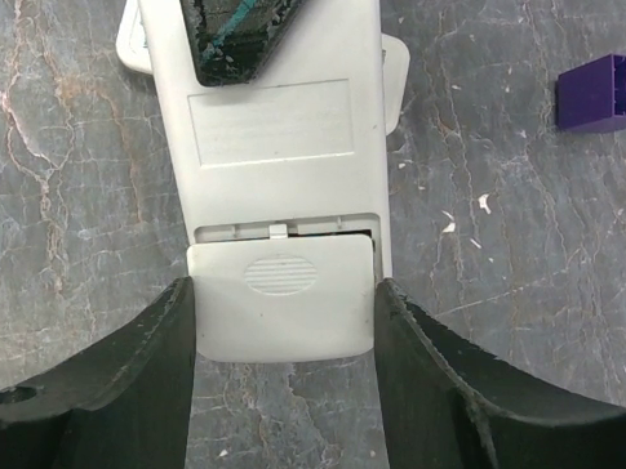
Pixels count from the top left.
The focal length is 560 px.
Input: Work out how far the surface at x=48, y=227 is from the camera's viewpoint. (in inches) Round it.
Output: 9
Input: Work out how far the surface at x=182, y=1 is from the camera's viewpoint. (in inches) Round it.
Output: 4
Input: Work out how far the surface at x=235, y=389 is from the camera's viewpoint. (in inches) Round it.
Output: 10
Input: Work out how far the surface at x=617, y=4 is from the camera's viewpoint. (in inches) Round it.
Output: 13
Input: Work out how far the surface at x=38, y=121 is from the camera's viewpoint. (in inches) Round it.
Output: 9
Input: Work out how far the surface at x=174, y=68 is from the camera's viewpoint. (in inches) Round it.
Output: 5
